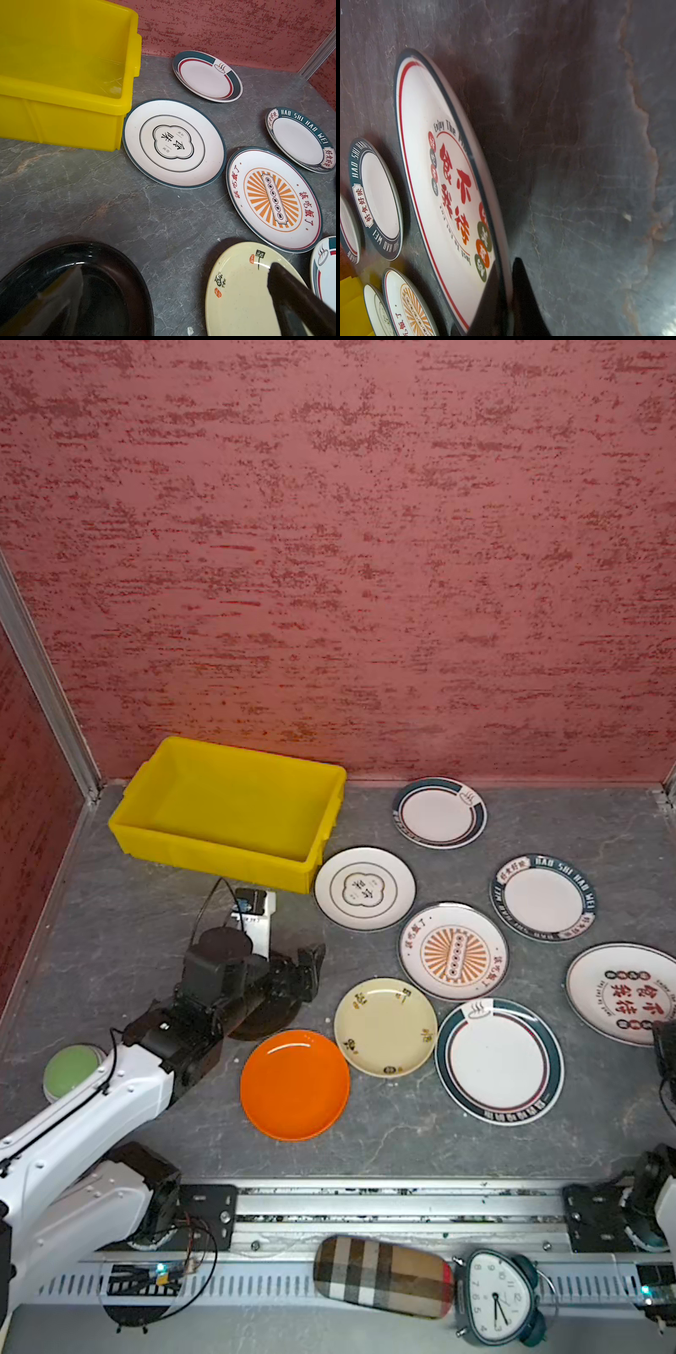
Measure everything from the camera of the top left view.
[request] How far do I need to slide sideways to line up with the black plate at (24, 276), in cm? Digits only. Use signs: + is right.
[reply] -13.7
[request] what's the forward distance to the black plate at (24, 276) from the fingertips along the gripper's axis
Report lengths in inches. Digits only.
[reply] 2.1
